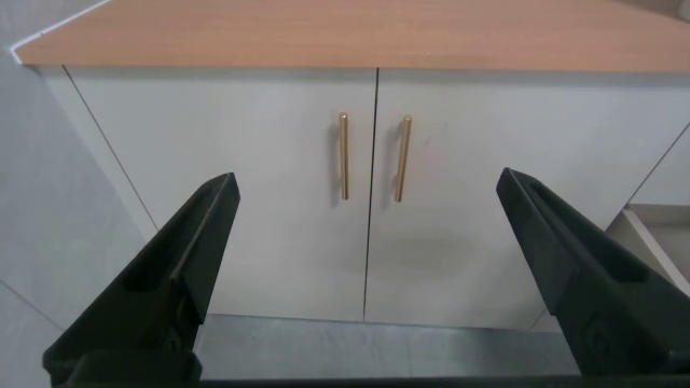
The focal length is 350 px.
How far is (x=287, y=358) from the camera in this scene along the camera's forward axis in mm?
911

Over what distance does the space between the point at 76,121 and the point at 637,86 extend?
28.58 inches

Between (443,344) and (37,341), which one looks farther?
(443,344)

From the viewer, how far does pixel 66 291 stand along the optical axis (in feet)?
1.634

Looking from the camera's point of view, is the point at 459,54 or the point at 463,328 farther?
the point at 463,328

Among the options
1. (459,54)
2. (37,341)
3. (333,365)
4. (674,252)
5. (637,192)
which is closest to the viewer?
(459,54)

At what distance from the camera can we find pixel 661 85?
409 mm

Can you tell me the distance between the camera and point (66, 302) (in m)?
0.499

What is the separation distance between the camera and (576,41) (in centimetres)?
42.8

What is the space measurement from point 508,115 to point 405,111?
0.430 ft

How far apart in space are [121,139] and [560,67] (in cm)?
57.3

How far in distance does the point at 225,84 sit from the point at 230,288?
481mm

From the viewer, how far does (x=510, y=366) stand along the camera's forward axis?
892mm

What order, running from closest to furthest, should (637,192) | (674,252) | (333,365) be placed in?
(637,192)
(674,252)
(333,365)

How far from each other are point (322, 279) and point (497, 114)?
465mm

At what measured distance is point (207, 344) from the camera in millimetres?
927

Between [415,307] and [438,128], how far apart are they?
0.483m

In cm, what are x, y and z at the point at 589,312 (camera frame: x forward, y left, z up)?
(8.4, -6.0, -2.7)

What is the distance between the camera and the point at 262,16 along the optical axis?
19.42 inches

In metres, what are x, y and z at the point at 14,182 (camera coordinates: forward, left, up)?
(0.417, 0.398, 0.021)

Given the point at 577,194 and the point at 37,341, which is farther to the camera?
the point at 577,194

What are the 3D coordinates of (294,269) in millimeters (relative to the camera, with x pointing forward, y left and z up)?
(710, 100, -141)

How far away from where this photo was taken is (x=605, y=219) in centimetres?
57.7
